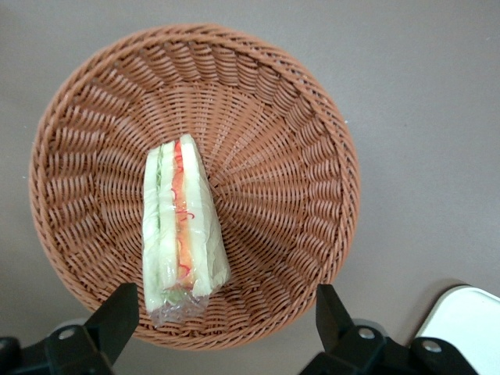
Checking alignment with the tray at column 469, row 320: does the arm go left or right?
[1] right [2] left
1
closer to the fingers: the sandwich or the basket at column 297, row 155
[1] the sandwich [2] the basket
1
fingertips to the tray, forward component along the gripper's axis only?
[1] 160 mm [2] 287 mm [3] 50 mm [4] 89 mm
1
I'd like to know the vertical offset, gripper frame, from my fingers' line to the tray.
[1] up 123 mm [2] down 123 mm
2
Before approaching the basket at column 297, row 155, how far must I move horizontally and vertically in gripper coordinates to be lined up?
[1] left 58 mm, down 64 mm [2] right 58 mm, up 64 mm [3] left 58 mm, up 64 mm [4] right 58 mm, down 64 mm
2
